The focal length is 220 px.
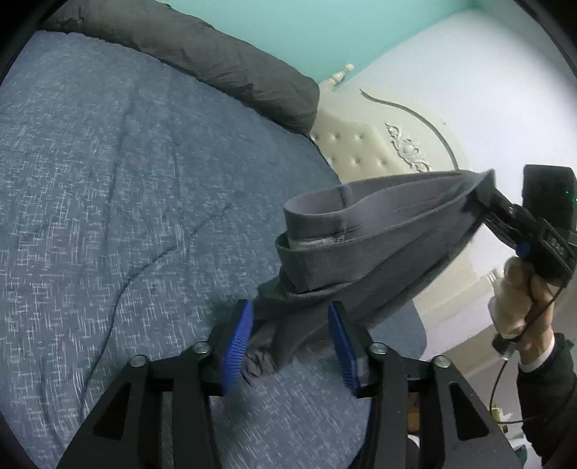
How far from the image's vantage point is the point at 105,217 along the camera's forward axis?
19.2 centimetres

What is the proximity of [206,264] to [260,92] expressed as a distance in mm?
840

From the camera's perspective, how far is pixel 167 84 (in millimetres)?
449

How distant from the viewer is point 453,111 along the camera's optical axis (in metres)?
0.734

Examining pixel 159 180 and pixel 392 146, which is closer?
pixel 159 180

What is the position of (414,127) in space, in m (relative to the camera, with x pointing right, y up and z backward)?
(0.613, 0.580, -0.848)

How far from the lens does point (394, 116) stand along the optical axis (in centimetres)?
90.6

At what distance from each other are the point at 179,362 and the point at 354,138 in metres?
1.201

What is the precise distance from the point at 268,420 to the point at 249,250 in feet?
0.843

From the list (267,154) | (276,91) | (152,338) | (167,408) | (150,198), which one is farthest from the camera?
(276,91)

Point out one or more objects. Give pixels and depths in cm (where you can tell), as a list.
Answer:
- elastic waistband [361,249]
- blue-grey speckled bedspread [126,188]: 23.5 cm

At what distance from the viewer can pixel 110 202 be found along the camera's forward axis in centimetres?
20.6

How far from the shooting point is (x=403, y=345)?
1.832 feet

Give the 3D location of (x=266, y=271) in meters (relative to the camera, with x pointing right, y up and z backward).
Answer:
(-0.036, -0.040, -0.369)

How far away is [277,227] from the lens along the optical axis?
0.468 m

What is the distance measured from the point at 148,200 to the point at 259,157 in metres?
0.410

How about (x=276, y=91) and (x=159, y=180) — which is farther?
(x=276, y=91)

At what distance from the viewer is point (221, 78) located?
0.656 metres
